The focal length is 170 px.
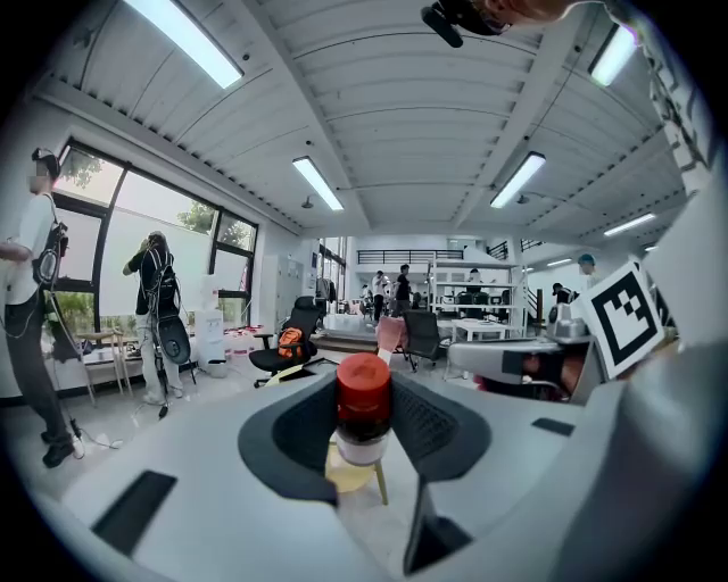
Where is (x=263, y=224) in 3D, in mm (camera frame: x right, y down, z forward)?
(-2101, -1366, 3160)

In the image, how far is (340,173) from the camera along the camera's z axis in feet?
6.443

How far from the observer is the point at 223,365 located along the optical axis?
1738mm

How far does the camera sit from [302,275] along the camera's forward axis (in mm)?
3742

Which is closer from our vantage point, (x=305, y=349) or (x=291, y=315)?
(x=305, y=349)

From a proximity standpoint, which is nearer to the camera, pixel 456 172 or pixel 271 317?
pixel 456 172

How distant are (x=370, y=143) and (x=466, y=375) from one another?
3.236 m

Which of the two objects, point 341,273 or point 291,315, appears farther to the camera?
point 341,273

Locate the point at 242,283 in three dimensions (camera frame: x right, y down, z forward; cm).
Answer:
(-240.7, -11.6, 299.8)

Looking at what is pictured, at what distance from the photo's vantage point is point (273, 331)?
2.893 metres

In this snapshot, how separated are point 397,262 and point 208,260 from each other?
494.4cm

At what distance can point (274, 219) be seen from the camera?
322.6 cm

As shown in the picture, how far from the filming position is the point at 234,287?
2826 millimetres

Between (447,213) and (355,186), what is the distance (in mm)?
2045

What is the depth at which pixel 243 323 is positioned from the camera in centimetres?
301.7

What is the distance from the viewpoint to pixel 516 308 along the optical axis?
293.9cm

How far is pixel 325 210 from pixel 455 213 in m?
2.706
